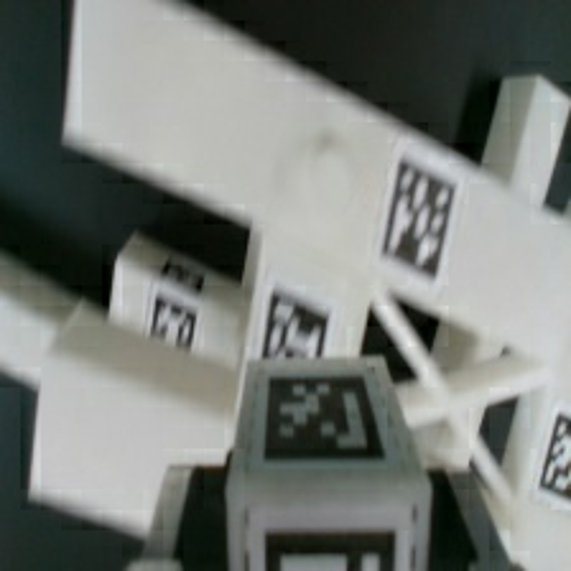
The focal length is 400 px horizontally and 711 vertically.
Hey, which is nearer the camera, the point at (462, 360) or the point at (322, 202)?

The point at (322, 202)

Which one's nearer, the point at (36, 29) or the point at (128, 447)?

The point at (128, 447)

What distance is the point at (411, 210) from the camera at, in inches? A rough figure will do.

5 inches

Please determine how far apart the point at (36, 29) and the point at (110, 381) are. In inches, please. A rough figure will do.

5 inches

In three-dimensional space, how far apart are the point at (483, 212) and the point at (411, 210), in inches? A rough figure will do.

1 inch

i need the depth for the point at (110, 381)
In inches, please. A rough figure will do.

5 inches

